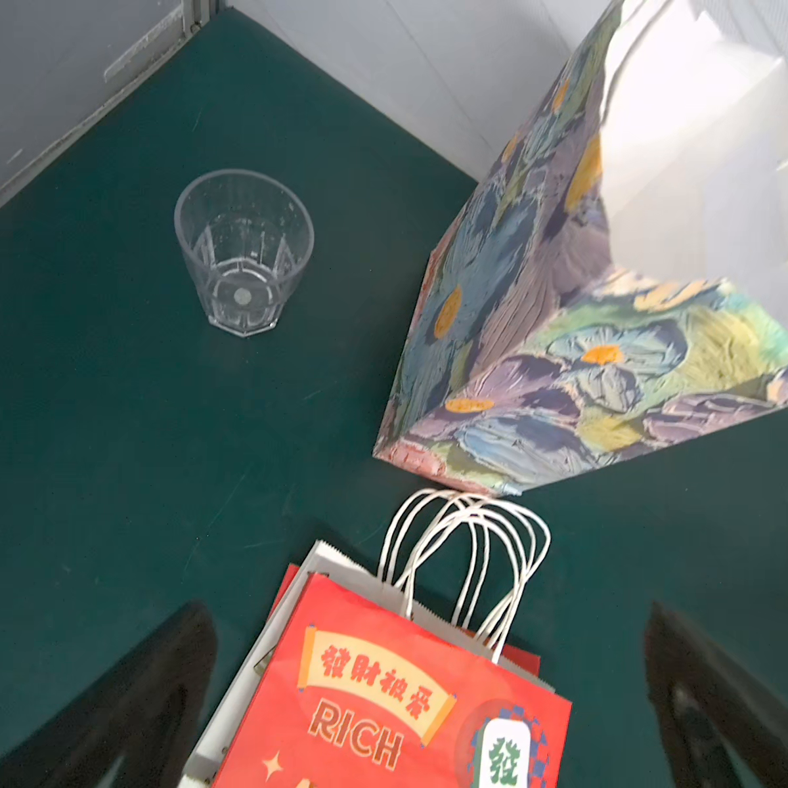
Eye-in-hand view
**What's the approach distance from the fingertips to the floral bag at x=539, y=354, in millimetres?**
about 107 mm

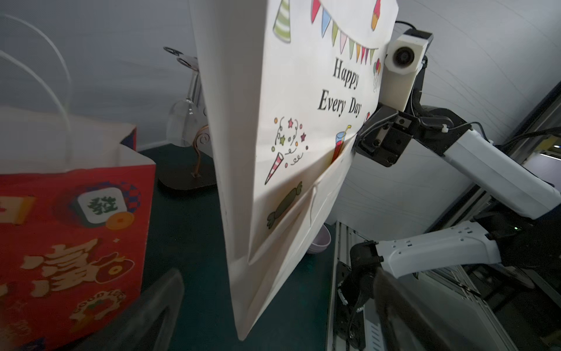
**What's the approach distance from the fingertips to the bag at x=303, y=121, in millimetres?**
about 67 mm

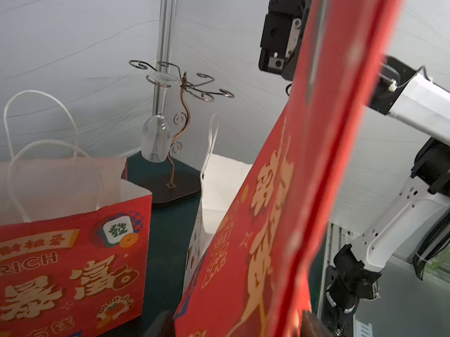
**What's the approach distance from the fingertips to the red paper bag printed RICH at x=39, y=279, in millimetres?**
about 162 mm

